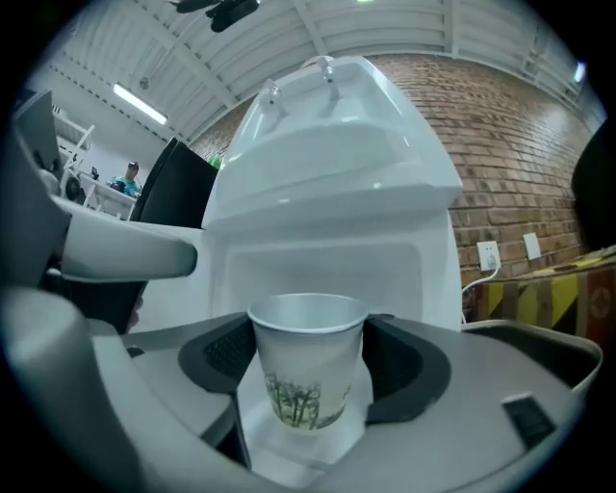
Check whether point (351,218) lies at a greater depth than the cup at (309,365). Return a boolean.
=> true
